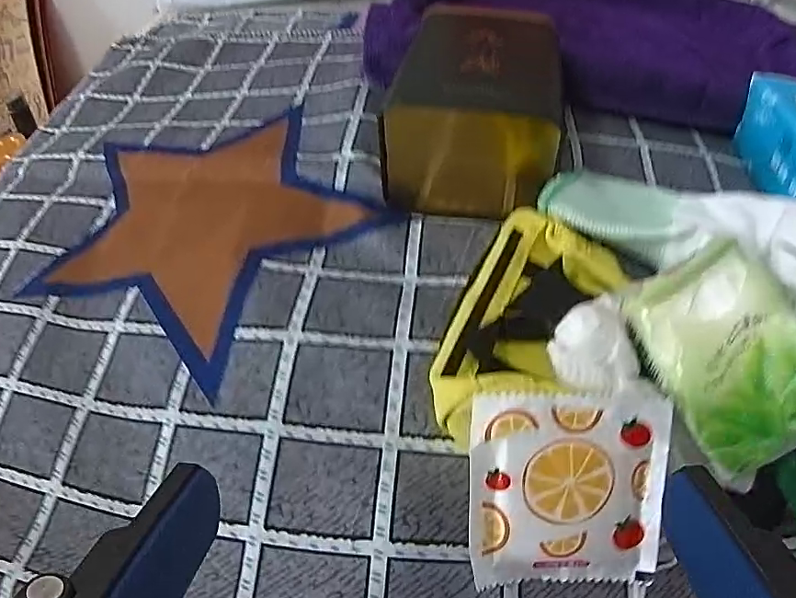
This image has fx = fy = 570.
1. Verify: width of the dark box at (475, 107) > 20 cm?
no
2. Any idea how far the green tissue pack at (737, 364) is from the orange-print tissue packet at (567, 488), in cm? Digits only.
7.1
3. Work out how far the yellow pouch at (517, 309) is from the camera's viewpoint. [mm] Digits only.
208
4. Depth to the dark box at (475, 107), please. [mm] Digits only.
223
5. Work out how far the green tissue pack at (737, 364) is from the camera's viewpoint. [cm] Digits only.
17.2
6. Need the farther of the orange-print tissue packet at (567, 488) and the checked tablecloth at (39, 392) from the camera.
checked tablecloth
